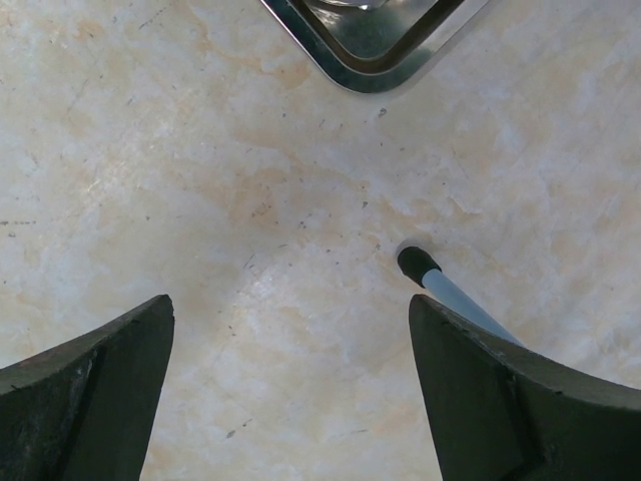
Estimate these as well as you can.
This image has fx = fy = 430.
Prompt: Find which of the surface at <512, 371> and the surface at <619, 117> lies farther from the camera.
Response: the surface at <619, 117>

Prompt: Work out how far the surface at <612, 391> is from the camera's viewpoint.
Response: approx. 7.3 cm

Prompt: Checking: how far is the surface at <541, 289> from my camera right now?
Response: approx. 31.4 cm

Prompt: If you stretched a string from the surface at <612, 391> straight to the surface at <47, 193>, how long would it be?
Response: approx. 27.4 cm

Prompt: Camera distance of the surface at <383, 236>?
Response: approx. 28.5 cm

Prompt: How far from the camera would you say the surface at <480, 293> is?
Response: approx. 30.7 cm

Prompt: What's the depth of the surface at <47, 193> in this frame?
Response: approx. 24.4 cm

